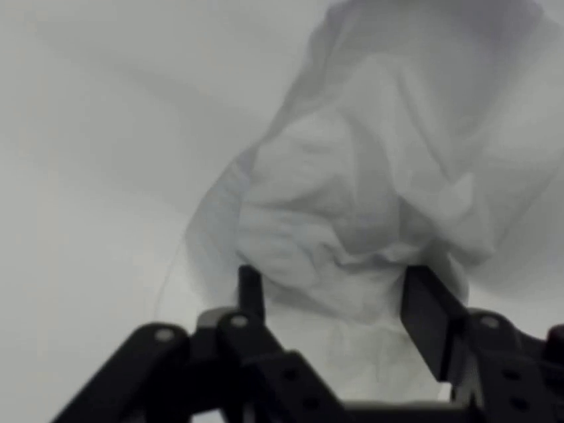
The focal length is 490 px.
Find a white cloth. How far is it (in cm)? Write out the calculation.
Pixel: (449, 91)
Opposite edges: (275, 118), (495, 248)
Size in pixels = √((495 - 275)² + (248 - 118)²) = 256 px
Actual size ≈ 8.4 cm
Depth = focal length · actual size / size in pixels = 490 · 8.4 / 256 = 16.1 cm
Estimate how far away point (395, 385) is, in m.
0.170
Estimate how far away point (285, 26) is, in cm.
16.6
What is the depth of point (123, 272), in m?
0.211
